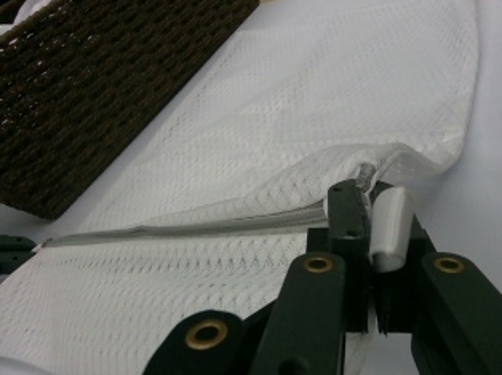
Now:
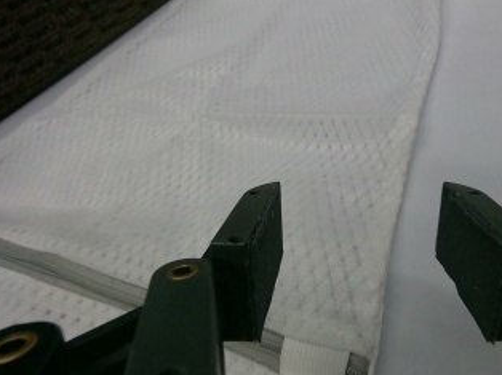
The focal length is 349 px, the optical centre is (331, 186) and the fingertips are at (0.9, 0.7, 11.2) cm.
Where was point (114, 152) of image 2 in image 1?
[199, 186]
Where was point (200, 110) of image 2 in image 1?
[267, 143]
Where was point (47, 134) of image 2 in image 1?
[145, 176]
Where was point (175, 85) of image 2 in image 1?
[241, 121]
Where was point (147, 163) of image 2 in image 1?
[229, 194]
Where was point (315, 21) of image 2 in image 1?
[358, 45]
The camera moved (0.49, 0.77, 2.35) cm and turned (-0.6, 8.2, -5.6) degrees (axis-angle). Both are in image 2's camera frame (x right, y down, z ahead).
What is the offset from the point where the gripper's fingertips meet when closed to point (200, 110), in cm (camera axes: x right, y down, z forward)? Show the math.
Same point in image 1: (267, 143)
Lens distortion: small
With the camera's turn undone = (267, 143) rotated by (0.6, -8.2, 5.6) degrees = (219, 129)
Parallax in x = 219 - 200 = 19 px
Pixels from centre = 219 - 331 = -112 px
Depth = (focal length · move right - pixels from centre · move ahead) / parallax = (349 · 0.49 - (-112) · 2.35) / 19 = (171.01 - (-263.2)) / 19 = 434.21 / 19 = 22.9 cm
Right of the camera = (x - centre x) · depth / focal length = (200 - 331) · 22.9 / 349 = -8.6 cm
Down from the camera = (y - centre y) · depth / focal length = (110 - 186) · 22.9 / 349 = -5.0 cm
Offset = (right, down, depth) - fingertips = (-8.6, -5.0, 22.9) - (0.9, 0.7, 11.2) = (-9.5, -5.7, 11.7) cm
Between the fingers? no
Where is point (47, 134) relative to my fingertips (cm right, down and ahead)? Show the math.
Same point in image 1: (145, 176)
Lens distortion: small
With the camera's turn undone = (145, 176) rotated by (0.6, -8.2, 5.6) degrees = (77, 149)
Parallax in x = 77 - 47 = 30 px
Pixels from centre = 77 - 331 = -254 px
Depth = (focal length · move right - pixels from centre · move ahead) / parallax = (349 · 0.49 - (-254) · 2.35) / 30 = (171.01 - (-596.9)) / 30 = 767.91 / 30 = 25.6 cm
Right of the camera ≈ -21.1 cm
Down from the camera ≈ -3.8 cm
Offset = (right, down, depth) - fingertips = (-21.1, -3.8, 25.6) - (0.9, 0.7, 11.2) = (-22.0, -4.5, 14.4) cm
Between the fingers? no
